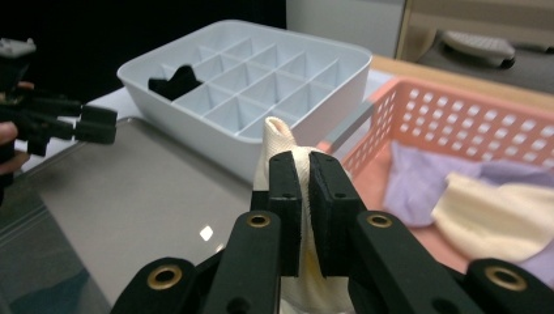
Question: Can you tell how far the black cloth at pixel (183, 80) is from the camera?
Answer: Roughly 388 mm from the viewpoint.

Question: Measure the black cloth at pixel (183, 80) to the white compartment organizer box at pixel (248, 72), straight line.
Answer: That's roughly 110 mm.

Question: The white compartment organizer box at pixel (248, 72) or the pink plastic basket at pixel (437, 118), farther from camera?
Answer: The white compartment organizer box is the farther one.

